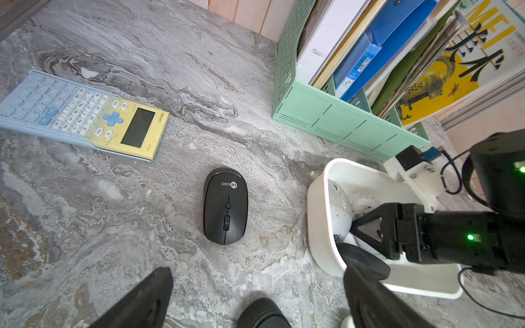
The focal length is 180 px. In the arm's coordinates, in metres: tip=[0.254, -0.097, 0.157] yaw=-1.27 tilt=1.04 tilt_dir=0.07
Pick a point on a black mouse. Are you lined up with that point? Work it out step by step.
Black mouse: pixel (225, 185)
Where the gripper would land if lowered vertically: (212, 277)
Offset right in the picture ≈ -0.001 m
Offset up in the picture ≈ 0.097 m
Picture right, in the arm's axes = (cos(yaw), sin(yaw)) = (cos(-1.27), sin(-1.27)) = (0.296, -0.955)
Picture up, in the arm's axes = (-sin(yaw), cos(yaw)) = (0.955, 0.296)
Move = offset right × picture right + offset up × picture up = -0.001 × (0.296, -0.955) + 0.097 × (0.955, 0.296) = (0.092, 0.030) m
Target = tip + move = (0.254, -0.097) + (0.092, 0.030) = (0.346, -0.067) m
Length of the move = √(0.092² + 0.030²) = 0.097 m
Lined up (within 0.02 m)? 0.097 ≥ 0.02, so no
